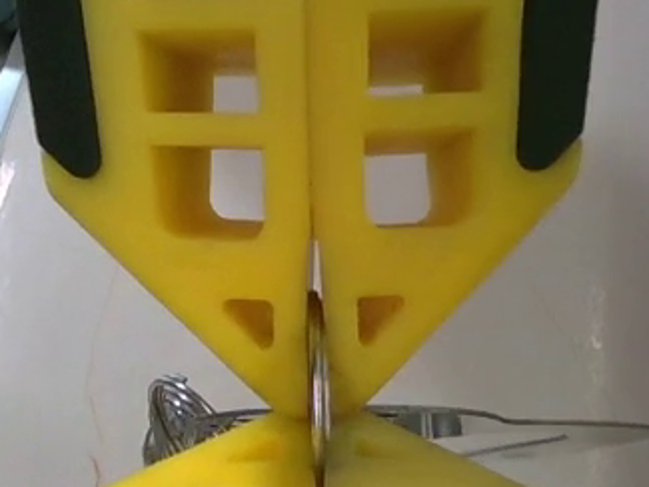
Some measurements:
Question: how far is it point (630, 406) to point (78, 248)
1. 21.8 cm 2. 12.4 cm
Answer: 1.

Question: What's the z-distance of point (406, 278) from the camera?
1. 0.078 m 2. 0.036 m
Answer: 1.

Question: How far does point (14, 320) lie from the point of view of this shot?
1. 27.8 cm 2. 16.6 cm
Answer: 1.

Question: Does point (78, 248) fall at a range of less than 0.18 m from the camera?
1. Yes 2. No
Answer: 2.

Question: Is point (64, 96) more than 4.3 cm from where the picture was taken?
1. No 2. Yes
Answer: 2.

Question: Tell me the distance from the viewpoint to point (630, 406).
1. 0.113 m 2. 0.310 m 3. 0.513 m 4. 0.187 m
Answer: 2.

